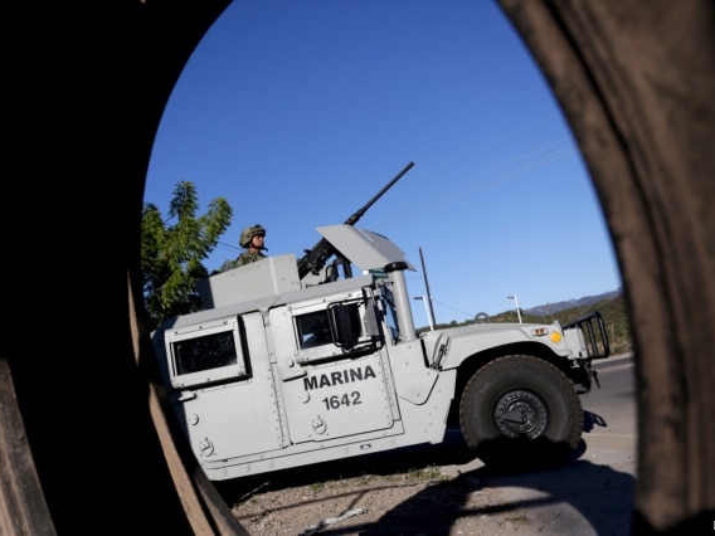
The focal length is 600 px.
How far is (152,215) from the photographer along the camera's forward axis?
12.4m

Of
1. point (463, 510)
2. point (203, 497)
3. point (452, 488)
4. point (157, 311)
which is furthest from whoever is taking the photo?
point (157, 311)

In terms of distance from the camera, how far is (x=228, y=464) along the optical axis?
6.68 metres

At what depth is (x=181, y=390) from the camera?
22.5 ft

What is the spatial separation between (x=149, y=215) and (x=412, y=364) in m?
7.91

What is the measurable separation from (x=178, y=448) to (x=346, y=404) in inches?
174

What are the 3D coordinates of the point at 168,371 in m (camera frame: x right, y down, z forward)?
(-2.18, 1.19, 6.96)

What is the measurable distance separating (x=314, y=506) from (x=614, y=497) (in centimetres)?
272

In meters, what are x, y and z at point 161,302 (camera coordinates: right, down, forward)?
(-3.67, 0.65, 11.33)

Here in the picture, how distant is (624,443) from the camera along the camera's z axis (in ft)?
20.4

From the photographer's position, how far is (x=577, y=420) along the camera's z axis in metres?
5.96

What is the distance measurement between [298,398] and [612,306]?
38.5 m

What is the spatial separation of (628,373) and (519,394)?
7.57 m

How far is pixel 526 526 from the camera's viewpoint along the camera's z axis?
394cm

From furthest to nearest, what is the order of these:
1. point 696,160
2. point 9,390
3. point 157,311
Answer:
point 157,311
point 9,390
point 696,160

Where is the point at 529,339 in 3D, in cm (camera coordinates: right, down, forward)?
(184, 76, 647)

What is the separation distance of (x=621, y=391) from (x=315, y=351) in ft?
20.0

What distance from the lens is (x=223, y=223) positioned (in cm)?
1249

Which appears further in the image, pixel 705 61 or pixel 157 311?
pixel 157 311

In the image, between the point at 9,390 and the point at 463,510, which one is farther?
the point at 463,510

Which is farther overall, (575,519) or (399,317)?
(399,317)

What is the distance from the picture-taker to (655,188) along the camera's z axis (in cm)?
66

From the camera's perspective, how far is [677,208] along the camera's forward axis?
2.14 ft
